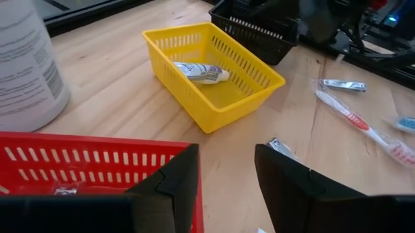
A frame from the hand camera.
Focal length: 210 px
Relative to where the jaws point in the wrist view, the tall white cylindrical canister at (26,61) is 0.04 metres up.
In the photo, the tall white cylindrical canister at (26,61) is found to the left of the gripper.
